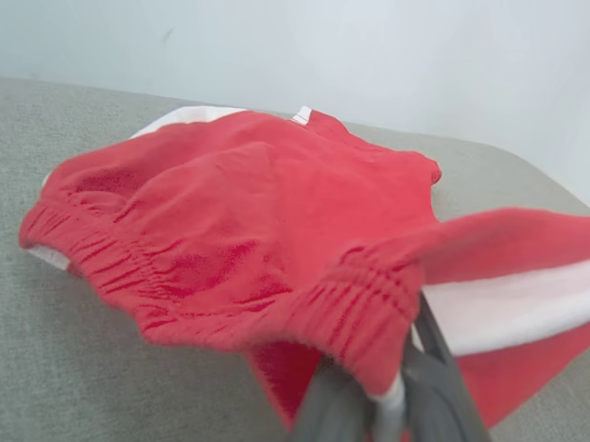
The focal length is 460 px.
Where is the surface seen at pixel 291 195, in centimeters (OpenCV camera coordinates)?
(-0.1, -1.5, 27.9)

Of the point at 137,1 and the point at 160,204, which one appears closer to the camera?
the point at 160,204

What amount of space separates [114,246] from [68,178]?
5.5 cm

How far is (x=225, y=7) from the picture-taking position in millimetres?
569

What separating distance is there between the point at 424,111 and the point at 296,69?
0.826 ft

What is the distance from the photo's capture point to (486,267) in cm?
13.8

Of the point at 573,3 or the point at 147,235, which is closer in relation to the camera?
the point at 147,235

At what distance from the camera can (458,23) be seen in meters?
0.71

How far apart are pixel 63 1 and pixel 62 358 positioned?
0.45 m

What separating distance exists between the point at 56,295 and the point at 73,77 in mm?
417

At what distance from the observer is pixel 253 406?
0.18m

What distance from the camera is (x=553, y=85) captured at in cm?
87.8

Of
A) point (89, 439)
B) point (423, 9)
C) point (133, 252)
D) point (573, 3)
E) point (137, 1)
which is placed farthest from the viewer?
point (573, 3)

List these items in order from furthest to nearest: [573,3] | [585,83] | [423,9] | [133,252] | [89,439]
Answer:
[585,83] → [573,3] → [423,9] → [133,252] → [89,439]

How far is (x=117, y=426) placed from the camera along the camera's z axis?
0.523ft

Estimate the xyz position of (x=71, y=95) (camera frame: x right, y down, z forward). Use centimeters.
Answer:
(-15.6, -8.7, 36.0)

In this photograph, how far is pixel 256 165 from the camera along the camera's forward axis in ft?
0.89

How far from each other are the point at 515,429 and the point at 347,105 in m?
0.57

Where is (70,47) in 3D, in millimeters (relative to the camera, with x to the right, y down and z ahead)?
(-230, -178, 531)

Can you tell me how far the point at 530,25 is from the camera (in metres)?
0.77

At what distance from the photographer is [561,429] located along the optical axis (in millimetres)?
228

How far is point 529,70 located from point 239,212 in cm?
81.1

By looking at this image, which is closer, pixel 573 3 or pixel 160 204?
pixel 160 204
